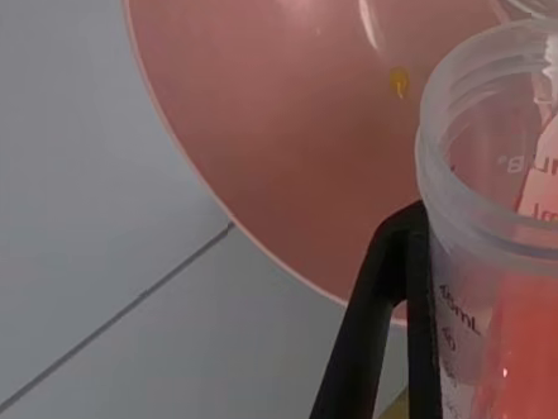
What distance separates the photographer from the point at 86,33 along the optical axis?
34.5 centimetres

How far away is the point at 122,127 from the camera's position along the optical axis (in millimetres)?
379

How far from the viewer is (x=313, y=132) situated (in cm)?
30.1

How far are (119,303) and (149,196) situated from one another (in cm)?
5.6

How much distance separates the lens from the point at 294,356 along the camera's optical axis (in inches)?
23.04

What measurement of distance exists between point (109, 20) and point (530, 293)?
11.30 inches

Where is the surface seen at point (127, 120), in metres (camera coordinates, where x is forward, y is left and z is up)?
(0.380, 0.063, 0.038)

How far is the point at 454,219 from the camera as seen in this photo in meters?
0.094

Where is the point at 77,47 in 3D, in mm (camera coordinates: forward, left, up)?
(345, 74, 62)

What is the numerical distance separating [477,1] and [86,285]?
232mm

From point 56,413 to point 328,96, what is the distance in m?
0.220

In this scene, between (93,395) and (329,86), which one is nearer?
(329,86)

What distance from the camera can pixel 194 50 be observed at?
28.5cm

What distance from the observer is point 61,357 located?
1.337ft

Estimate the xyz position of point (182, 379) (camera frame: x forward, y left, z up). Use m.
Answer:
(0.490, 0.053, -0.098)

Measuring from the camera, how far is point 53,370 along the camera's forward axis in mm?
406

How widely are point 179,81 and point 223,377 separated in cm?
28.0

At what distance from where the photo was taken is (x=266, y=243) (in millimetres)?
291
